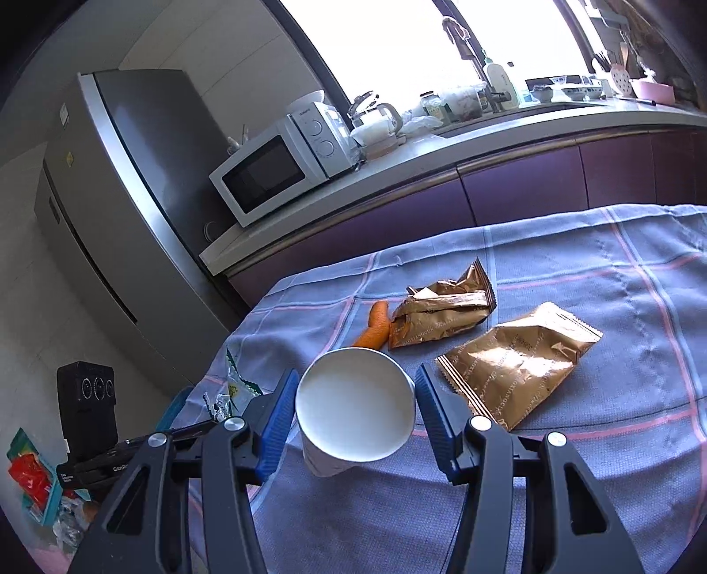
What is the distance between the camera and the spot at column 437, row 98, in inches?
31.6 in

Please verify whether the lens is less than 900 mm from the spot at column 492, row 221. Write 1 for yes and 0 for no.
1

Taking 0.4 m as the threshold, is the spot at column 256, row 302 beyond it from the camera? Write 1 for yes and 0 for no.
1

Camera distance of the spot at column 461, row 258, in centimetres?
29.5 cm

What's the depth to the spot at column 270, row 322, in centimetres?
40.1 cm

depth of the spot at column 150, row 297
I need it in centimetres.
76.1 cm

